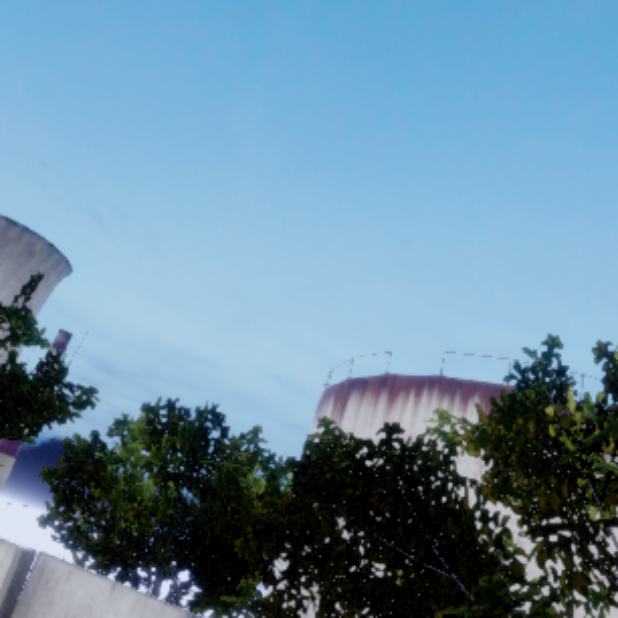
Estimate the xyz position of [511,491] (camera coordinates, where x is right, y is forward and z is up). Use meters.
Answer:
(2.78, 9.61, -2.48)

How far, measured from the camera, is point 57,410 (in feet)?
56.4

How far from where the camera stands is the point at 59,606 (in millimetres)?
8857

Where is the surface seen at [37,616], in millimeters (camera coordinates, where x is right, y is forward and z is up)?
(-3654, 8910, -4038)

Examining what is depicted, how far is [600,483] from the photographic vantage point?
9.61 meters

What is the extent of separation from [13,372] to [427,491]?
37.6ft

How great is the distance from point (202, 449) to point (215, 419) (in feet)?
2.88

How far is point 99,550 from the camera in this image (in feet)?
49.2

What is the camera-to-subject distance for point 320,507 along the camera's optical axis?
1223 centimetres

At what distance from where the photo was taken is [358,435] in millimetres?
79815

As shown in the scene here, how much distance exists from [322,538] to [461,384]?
6611 cm

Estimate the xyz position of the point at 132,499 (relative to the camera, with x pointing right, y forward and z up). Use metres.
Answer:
(-4.42, 16.29, -4.60)

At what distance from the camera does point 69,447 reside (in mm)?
14628

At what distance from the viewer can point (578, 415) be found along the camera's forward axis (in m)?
9.86

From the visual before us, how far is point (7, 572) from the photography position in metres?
9.08

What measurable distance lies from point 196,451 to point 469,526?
7708 millimetres
